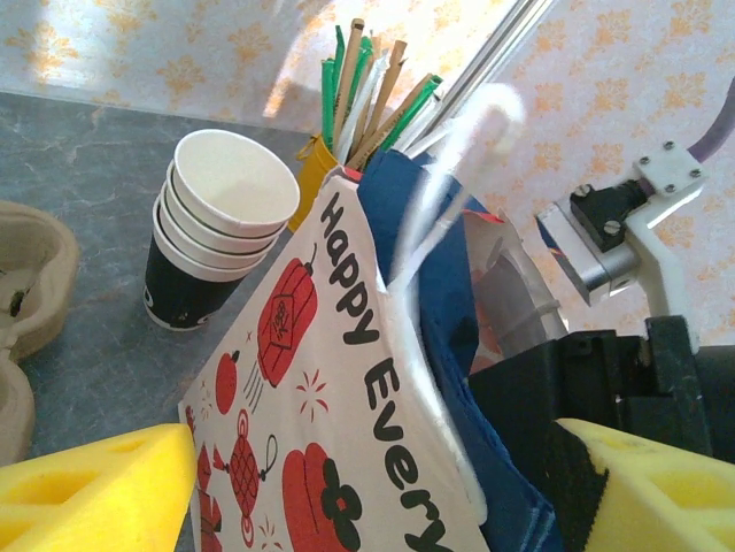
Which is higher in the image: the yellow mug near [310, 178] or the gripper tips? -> In the image, the yellow mug near [310, 178] appears higher than the gripper tips.
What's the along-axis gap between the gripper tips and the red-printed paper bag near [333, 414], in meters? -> Close to 0.061 m.
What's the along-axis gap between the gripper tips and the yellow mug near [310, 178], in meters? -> Close to 0.432 m.
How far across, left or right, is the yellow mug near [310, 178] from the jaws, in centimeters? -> I'd say 6.5 cm left.
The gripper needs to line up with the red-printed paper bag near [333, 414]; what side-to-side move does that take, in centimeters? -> Roughly 1.3 cm left for the red-printed paper bag near [333, 414].
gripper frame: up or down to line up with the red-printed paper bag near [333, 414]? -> To aim directly at the red-printed paper bag near [333, 414], the end effector must shift, in its own frame, down.
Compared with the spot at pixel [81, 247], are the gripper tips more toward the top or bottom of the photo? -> The gripper tips are nearer the bottom of the photo than the spot at pixel [81, 247].
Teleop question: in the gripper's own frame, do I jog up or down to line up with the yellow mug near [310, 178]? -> To aim directly at the yellow mug near [310, 178], the end effector must shift, in its own frame, down.
